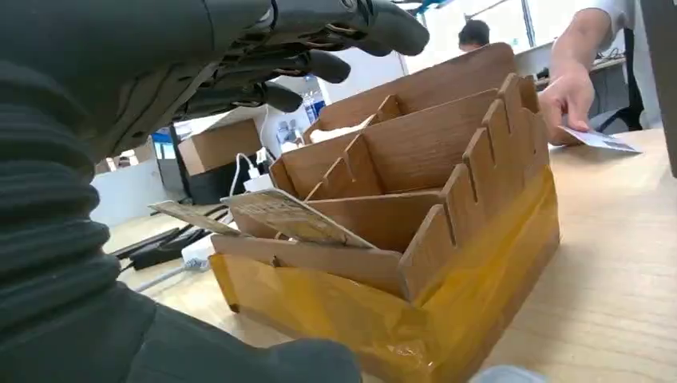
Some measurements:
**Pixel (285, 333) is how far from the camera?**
about 22.6 cm

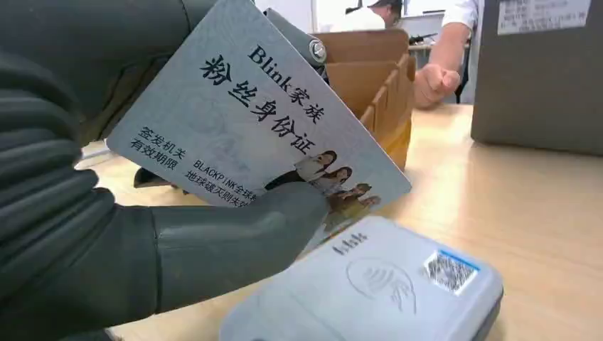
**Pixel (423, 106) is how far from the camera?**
about 56.6 cm

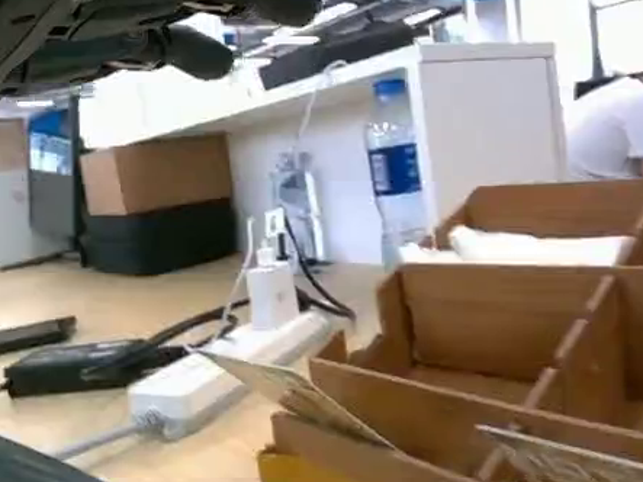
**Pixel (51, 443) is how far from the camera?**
about 41.5 cm

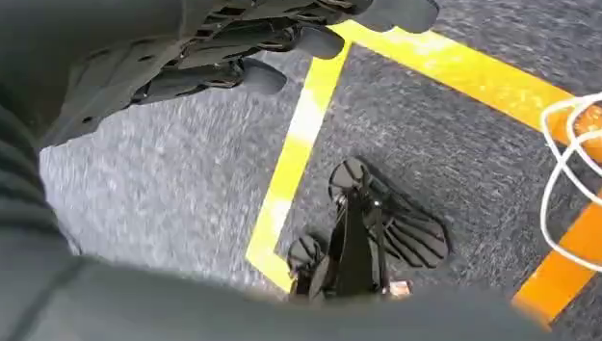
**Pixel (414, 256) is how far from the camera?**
about 73.1 cm

